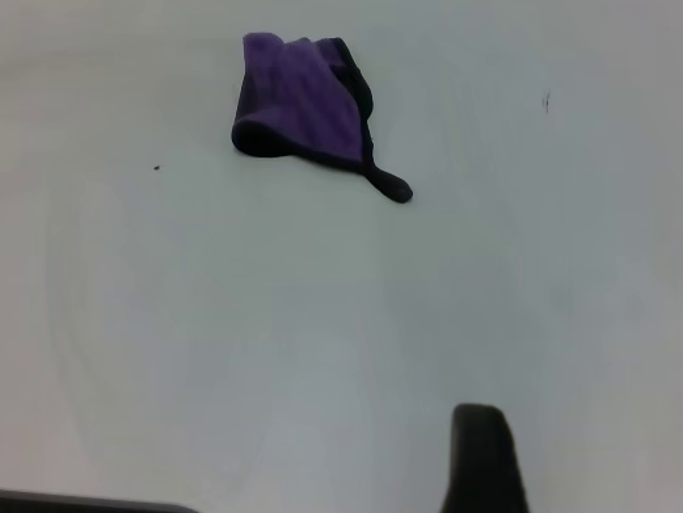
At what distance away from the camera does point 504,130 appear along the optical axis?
614 mm

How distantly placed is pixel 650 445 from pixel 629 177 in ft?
0.672

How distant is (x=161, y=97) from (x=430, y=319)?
0.922ft

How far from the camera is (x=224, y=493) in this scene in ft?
1.528

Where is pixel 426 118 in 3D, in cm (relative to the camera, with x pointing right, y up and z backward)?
(6.7, 10.8, -62.0)

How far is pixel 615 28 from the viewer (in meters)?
0.675

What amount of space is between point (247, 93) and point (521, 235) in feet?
0.770

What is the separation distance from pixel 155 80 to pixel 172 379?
26.1 cm

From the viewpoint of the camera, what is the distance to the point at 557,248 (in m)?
0.556

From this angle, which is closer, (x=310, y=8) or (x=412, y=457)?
(x=412, y=457)

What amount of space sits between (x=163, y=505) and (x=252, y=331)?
0.119 m

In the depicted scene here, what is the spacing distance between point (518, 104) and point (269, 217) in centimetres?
22.0

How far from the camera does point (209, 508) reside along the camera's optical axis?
461 mm

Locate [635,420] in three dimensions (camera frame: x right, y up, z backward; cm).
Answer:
(17.9, -10.0, -49.0)

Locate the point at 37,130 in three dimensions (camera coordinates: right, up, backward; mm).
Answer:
(-231, 96, -611)

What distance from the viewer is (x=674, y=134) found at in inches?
24.12

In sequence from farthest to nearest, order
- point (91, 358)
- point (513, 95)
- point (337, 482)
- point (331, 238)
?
1. point (513, 95)
2. point (331, 238)
3. point (91, 358)
4. point (337, 482)

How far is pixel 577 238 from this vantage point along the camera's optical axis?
561 mm

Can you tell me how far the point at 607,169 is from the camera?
59.4 cm

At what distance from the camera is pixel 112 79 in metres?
0.640

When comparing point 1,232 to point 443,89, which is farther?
point 443,89

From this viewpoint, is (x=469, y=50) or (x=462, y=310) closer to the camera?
(x=462, y=310)

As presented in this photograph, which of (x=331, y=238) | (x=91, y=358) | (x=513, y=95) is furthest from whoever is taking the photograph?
(x=513, y=95)
